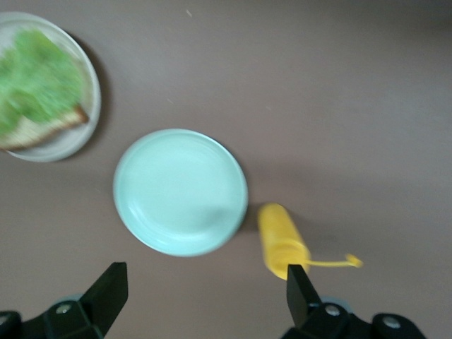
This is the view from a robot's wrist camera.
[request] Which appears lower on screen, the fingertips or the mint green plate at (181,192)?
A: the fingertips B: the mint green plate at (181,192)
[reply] A
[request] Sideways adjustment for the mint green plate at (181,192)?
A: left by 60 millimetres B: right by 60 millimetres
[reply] A
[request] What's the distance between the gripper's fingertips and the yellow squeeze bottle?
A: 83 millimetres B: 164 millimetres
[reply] B
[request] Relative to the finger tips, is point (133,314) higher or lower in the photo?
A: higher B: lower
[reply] B
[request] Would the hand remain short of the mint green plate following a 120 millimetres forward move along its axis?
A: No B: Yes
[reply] B
